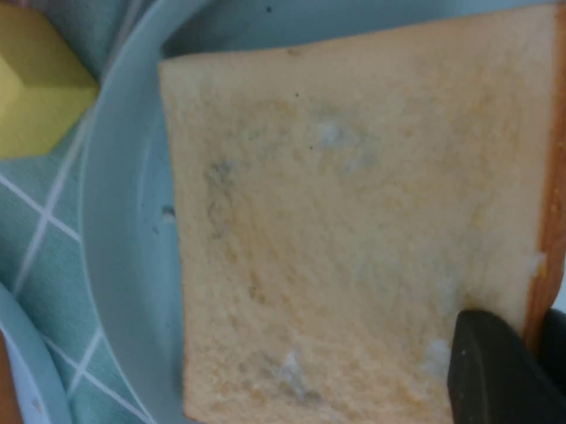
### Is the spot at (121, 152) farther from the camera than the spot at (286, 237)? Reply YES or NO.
YES.

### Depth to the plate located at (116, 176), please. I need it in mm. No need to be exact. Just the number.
182

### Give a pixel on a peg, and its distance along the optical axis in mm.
No peg in view.

